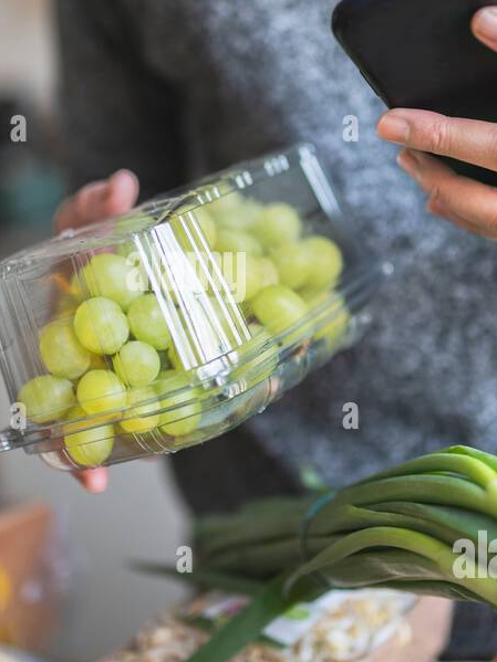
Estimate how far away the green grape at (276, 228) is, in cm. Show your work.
Endpoints: (251, 225), (301, 225)
True size ≈ 2.7 cm
Size in the image = 301 - 251 = 50 px
Focal length ≈ 1070 px
Distance = focal length × true size / size in the image = 1070 × 2.7 / 50 = 57.8 cm
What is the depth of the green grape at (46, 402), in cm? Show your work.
Endpoints: (16, 398), (74, 398)
True size ≈ 2.8 cm
Size in the image = 74 - 16 = 58 px
Distance = focal length × true size / size in the image = 1070 × 2.8 / 58 = 51.7 cm
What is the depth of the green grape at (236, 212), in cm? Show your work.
Endpoints: (206, 210), (260, 210)
True size ≈ 2.7 cm
Size in the image = 260 - 206 = 54 px
Distance = focal length × true size / size in the image = 1070 × 2.7 / 54 = 53.5 cm
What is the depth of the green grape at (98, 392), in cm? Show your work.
Endpoints: (75, 393), (127, 393)
True size ≈ 2.4 cm
Size in the image = 127 - 75 = 52 px
Distance = focal length × true size / size in the image = 1070 × 2.4 / 52 = 49.4 cm
